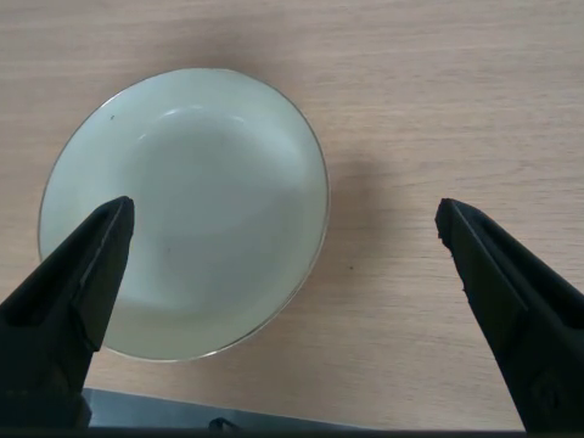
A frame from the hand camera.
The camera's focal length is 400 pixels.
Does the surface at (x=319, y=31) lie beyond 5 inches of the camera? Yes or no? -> Yes.
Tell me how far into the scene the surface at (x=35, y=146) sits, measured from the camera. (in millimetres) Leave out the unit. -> 232
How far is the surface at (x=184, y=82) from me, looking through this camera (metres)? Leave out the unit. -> 0.209
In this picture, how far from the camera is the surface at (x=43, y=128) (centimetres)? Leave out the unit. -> 23.6
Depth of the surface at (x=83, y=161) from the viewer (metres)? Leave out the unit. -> 0.198
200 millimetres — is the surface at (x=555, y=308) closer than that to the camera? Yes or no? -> Yes.
